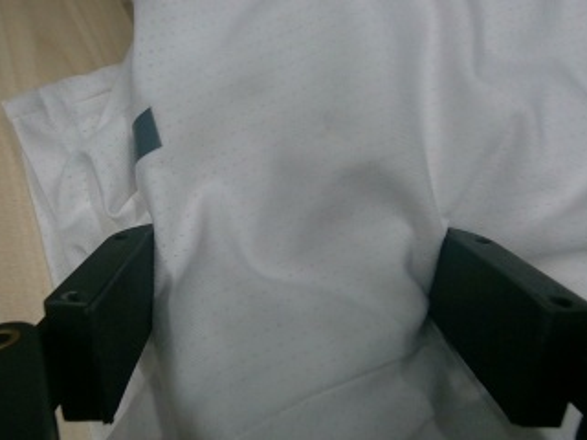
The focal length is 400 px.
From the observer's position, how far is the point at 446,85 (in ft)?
0.387

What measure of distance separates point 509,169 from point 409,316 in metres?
0.051

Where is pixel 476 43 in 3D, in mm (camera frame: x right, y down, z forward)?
(54, -53, 124)

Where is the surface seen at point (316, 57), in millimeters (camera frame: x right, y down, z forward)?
(6, -41, 101)

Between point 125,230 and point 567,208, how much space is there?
11.2 centimetres

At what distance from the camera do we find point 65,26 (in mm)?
134

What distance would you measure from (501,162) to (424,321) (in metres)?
0.049

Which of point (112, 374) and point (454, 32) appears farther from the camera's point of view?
point (454, 32)

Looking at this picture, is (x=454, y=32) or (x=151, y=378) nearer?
(x=151, y=378)

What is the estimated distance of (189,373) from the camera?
0.083 meters

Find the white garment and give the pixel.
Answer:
(307,110)

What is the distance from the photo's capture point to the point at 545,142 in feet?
0.384

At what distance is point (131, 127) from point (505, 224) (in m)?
0.102

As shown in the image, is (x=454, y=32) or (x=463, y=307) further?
(x=454, y=32)

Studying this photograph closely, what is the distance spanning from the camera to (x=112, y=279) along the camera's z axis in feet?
0.227

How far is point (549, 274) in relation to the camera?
0.345 feet

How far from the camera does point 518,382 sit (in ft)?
0.244

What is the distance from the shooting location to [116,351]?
70 mm
